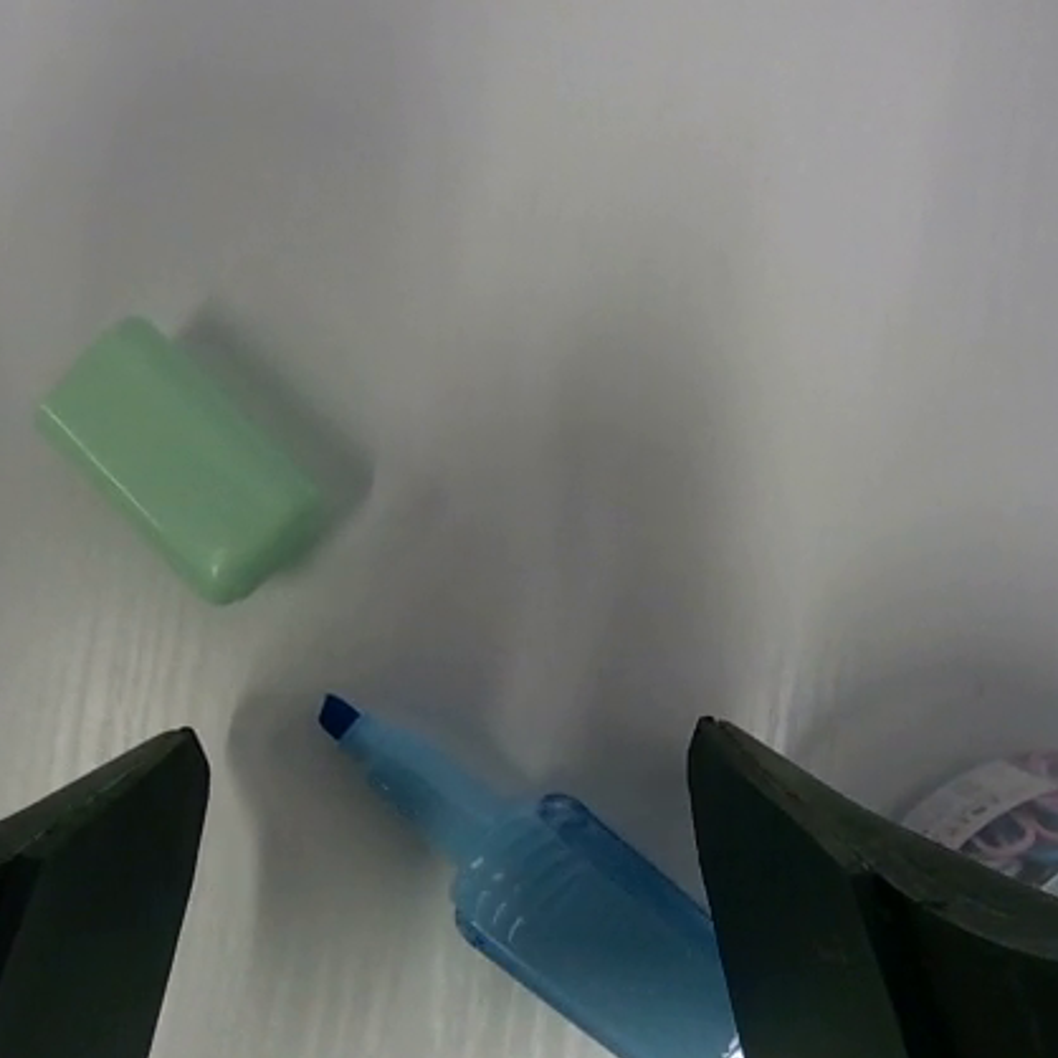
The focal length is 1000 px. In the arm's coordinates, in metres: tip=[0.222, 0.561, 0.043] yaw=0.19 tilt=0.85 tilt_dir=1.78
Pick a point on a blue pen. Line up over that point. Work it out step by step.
Blue pen: at (558, 899)
Going straight down, the gripper lands at: (450, 734)
Error right in the image ~ 0.016 m
Error up in the image ~ -0.021 m
Image right, in the arm's axes = (cos(yaw), sin(yaw)) = (cos(0.19), sin(0.19)) = (0.982, 0.189)
Image up, in the arm's axes = (-sin(yaw), cos(yaw)) = (-0.189, 0.982)
Move = error right * image right + error up * image up = 0.016 * (0.982, 0.189) + (-0.021) * (-0.189, 0.982) = (0.020, -0.018) m
New position = tip + move = (0.222, 0.561) + (0.020, -0.018) = (0.242, 0.543) m
Distance to move = sqrt(0.020**2 + (-0.018)**2) = 0.027 m
Lined up to begin with (within 0.02 m)? 0.027 >= 0.02, so no
